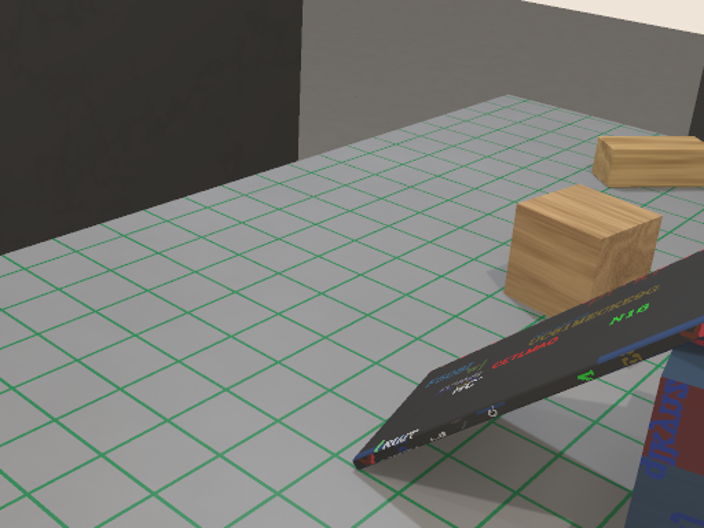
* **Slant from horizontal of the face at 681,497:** 90°
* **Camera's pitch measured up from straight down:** 64°
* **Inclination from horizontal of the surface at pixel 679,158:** 90°
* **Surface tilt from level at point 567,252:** 90°
